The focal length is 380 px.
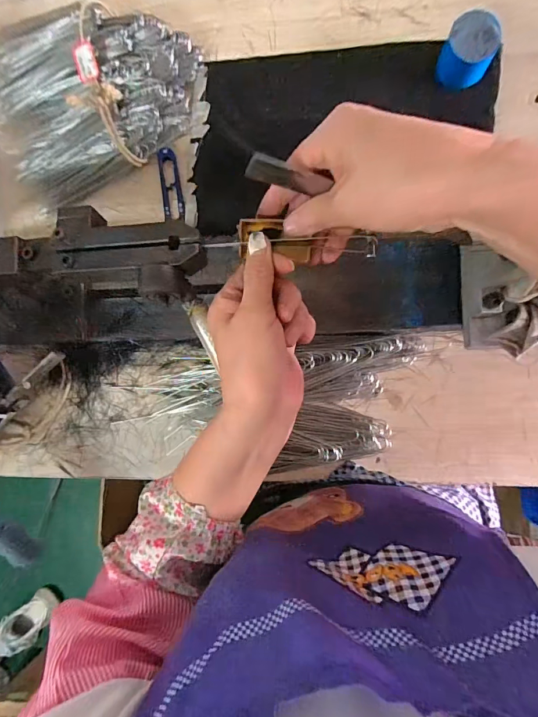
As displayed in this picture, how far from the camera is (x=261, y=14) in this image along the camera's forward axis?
458mm

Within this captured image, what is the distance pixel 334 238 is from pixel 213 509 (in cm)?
21.6

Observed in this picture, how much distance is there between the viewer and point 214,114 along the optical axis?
0.44 meters

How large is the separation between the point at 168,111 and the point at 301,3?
19.4 cm

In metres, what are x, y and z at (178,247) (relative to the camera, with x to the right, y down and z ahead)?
(-0.066, -0.080, 0.278)

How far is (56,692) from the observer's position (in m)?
0.20

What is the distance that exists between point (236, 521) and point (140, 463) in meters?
0.19

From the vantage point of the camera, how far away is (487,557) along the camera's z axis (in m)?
0.21

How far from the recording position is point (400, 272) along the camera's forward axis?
1.254ft

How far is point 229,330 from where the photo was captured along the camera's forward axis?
253 millimetres

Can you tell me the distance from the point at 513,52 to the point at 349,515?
505mm

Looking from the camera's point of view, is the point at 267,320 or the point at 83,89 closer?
the point at 267,320

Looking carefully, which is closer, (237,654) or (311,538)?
(237,654)

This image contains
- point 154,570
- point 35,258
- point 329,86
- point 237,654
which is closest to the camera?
point 237,654

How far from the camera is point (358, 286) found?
0.39m

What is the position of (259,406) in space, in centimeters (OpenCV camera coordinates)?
(-0.7, 3.3, 25.2)

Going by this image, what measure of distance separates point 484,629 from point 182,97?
53.8cm

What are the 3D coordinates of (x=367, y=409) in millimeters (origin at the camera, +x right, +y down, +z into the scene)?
(106, 56, 412)

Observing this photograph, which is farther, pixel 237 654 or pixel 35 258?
pixel 35 258

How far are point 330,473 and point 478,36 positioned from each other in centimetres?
44.9

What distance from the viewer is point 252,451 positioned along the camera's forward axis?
0.863 ft

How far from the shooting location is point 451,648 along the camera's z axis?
0.552 feet

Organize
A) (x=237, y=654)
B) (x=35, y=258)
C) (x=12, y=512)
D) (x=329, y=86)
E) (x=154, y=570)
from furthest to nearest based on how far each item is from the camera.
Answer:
1. (x=12, y=512)
2. (x=329, y=86)
3. (x=35, y=258)
4. (x=154, y=570)
5. (x=237, y=654)
